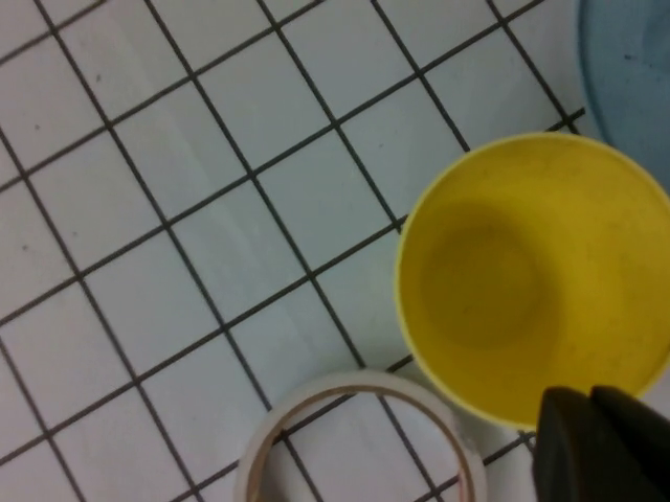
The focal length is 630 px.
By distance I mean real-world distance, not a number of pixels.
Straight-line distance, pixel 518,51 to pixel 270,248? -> 5.1 inches
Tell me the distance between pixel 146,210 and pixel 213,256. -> 1.5 inches
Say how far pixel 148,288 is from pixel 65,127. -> 3.2 inches
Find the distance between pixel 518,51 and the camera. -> 10.3 inches
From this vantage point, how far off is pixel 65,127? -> 10.8 inches
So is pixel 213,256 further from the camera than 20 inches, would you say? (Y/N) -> N
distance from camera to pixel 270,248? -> 10.5 inches
